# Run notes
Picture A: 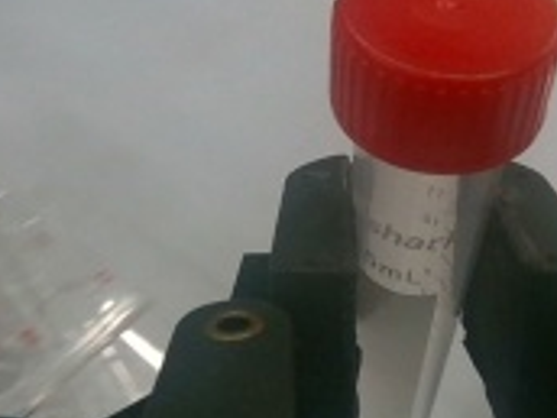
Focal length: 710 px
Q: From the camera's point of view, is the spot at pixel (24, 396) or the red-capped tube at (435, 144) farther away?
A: spot at pixel (24, 396)
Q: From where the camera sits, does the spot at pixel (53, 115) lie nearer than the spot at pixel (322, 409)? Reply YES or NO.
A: NO
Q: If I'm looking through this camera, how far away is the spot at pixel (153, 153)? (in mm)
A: 338
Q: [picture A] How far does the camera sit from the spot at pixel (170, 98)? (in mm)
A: 364
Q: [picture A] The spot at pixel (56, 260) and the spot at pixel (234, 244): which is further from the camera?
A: spot at pixel (234, 244)
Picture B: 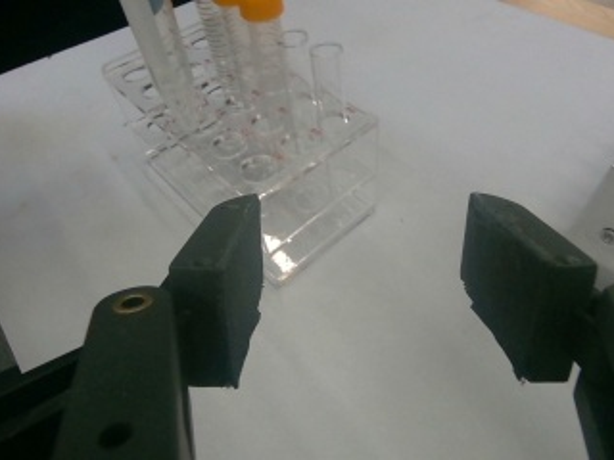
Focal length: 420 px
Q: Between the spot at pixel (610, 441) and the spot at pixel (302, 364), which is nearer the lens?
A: spot at pixel (610, 441)
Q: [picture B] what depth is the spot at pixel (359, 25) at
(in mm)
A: 404
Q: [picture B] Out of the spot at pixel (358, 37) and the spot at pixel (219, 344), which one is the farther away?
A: spot at pixel (358, 37)
